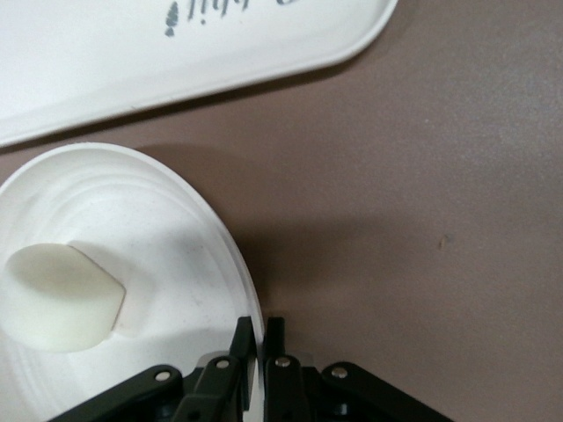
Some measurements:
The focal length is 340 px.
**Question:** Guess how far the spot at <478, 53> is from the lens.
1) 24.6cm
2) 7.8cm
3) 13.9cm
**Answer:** 3) 13.9cm

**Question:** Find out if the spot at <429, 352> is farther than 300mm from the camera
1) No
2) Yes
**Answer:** 1) No

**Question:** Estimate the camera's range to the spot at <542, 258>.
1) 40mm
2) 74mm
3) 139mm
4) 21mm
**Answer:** 3) 139mm

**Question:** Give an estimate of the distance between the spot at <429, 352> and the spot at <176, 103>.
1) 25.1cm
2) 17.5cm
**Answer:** 2) 17.5cm

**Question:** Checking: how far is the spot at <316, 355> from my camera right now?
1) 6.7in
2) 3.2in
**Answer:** 1) 6.7in

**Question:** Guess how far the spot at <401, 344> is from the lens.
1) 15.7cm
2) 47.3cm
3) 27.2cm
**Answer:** 1) 15.7cm

